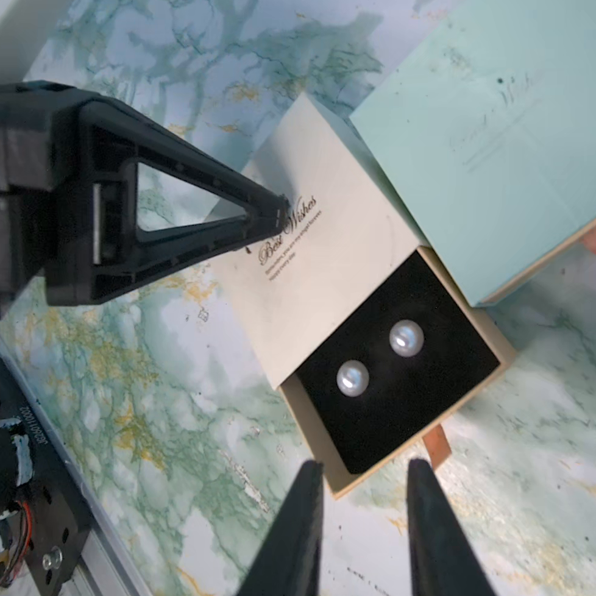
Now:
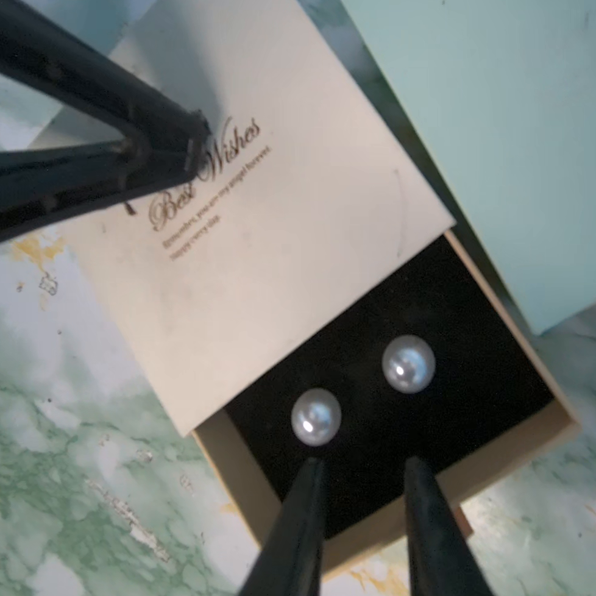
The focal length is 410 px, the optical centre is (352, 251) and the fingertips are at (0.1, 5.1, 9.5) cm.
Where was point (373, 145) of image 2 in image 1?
[375, 203]
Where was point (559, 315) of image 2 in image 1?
[485, 294]
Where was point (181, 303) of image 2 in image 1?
[274, 306]
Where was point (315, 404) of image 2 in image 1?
[351, 369]
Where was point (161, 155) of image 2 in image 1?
[264, 219]
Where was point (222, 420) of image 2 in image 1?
[295, 381]
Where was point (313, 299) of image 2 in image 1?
[345, 298]
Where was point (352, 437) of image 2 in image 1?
[376, 391]
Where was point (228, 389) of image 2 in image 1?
[298, 359]
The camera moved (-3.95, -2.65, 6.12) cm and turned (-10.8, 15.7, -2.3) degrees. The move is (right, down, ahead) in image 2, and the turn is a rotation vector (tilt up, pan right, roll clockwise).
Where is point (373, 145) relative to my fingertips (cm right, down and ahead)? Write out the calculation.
Same point in image 1: (375, 203)
Lens distortion: small
With the camera's turn undone = (375, 203) rotated by (10.8, -15.7, 2.3) degrees = (263, 118)
Disparity in x = 263 - 373 = -110 px
Pixels from centre = 263 - 352 = -89 px
Depth = (focal length × move right - pixels from centre × move ahead) / disparity = (410 × (-3.95) - (-89) × 6.12) / (-110) = (-1619.5 - (-544.68)) / (-110) = -1074.82 / (-110) = 9.8 cm
Right of the camera = (x - centre x) × depth / focal length = (373 - 352) × 9.8 / 410 = 0.5 cm
Down from the camera = (y - centre y) × depth / focal length = (145 - 251) × 9.8 / 410 = -2.5 cm
Offset = (right, down, depth) - fingertips = (0.5, -2.5, 9.8) - (0.1, 5.1, 9.5) = (0.4, -7.6, 0.3) cm
Between the fingers? no
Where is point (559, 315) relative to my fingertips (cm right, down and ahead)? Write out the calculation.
Same point in image 1: (485, 294)
Lens distortion: small
With the camera's turn undone = (485, 294) rotated by (10.8, -15.7, 2.3) degrees = (368, 219)
Disparity in x = 368 - 559 = -191 px
Pixels from centre = 368 - 352 = 16 px
Depth = (focal length × move right - pixels from centre × move ahead) / disparity = (410 × (-3.95) - 16 × 6.12) / (-191) = (-1619.5 - 97.92) / (-191) = -1717.42 / (-191) = 9.0 cm
Right of the camera = (x - centre x) × depth / focal length = (559 - 352) × 9.0 / 410 = 4.5 cm
Down from the camera = (y - centre y) × depth / focal length = (315 - 251) × 9.0 / 410 = 1.4 cm
Offset = (right, down, depth) - fingertips = (4.5, 1.4, 9.0) - (0.1, 5.1, 9.5) = (4.4, -3.7, -0.5) cm
Between the fingers? no
